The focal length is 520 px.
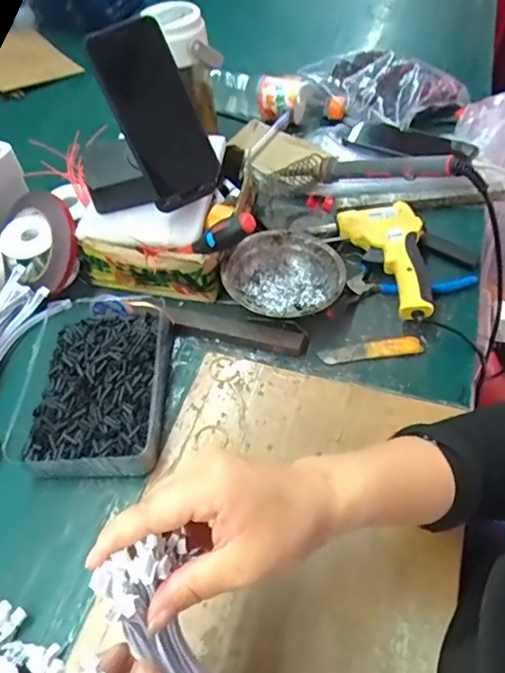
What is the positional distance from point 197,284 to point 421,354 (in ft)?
0.80

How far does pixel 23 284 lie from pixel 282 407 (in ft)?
1.07

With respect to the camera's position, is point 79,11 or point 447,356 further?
point 79,11

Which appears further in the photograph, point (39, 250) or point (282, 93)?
point (282, 93)

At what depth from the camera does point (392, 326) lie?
1.800 ft

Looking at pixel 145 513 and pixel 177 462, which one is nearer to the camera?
pixel 145 513

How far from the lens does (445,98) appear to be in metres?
0.79

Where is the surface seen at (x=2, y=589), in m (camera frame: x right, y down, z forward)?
(-0.200, 0.202, 0.424)

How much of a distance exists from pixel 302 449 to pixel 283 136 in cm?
47.9

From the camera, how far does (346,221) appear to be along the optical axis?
0.60m

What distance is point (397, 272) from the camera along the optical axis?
56.4 centimetres

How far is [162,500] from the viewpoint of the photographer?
0.27 meters

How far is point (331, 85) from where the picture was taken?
31.28 inches

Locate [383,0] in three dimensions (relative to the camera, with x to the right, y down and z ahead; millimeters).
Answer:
(299, -766, 1157)

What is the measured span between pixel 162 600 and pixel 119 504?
205 mm

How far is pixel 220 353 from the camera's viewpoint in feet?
1.78

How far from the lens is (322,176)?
0.55 meters

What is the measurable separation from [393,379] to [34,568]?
356 mm

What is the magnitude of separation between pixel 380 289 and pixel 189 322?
0.21 m

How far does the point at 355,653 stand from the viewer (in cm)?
37.5

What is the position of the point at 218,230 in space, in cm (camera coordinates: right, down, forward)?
(-3.4, -10.5, 51.1)

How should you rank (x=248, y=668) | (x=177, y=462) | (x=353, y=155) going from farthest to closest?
1. (x=353, y=155)
2. (x=177, y=462)
3. (x=248, y=668)

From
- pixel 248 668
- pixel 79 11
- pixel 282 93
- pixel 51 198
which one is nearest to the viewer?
pixel 248 668
